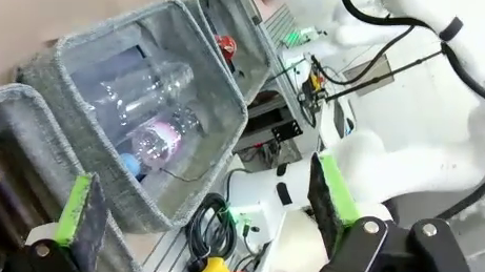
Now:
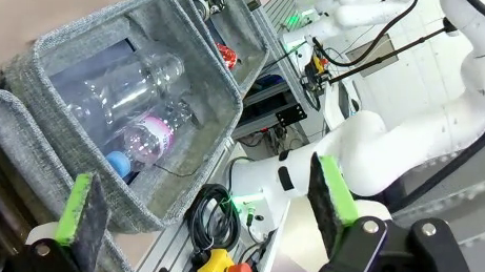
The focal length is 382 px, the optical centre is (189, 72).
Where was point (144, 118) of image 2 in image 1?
[153, 122]
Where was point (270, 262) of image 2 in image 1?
[266, 269]
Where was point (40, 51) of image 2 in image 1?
[62, 50]
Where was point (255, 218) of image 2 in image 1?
[251, 230]
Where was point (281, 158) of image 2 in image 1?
[279, 172]
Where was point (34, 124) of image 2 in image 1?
[53, 120]
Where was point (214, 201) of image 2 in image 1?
[211, 210]
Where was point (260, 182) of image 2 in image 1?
[257, 194]
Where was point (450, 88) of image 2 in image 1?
[446, 112]
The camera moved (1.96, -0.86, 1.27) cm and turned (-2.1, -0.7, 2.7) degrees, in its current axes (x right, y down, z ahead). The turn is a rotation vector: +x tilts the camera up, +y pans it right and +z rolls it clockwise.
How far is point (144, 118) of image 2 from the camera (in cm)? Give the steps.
In image 1: (153, 122)
Lens distortion: small
Corrected for the turn = (153, 122) rotated by (2.1, 0.7, -2.7) degrees = (160, 109)
Parallax in x = 160 - 144 = 16 px
Pixels from centre = 160 - 189 = -29 px
Depth = (focal length * move right - pixels from centre * move ahead) / parallax = (382 * 1.96 - (-29) * 1.27) / 16 = (748.72 - (-36.83)) / 16 = 785.55 / 16 = 49.1 cm
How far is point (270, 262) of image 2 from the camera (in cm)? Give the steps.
In image 1: (266, 269)
Lens distortion: too large to triangulate
Depth by eye ~ 83.9 cm
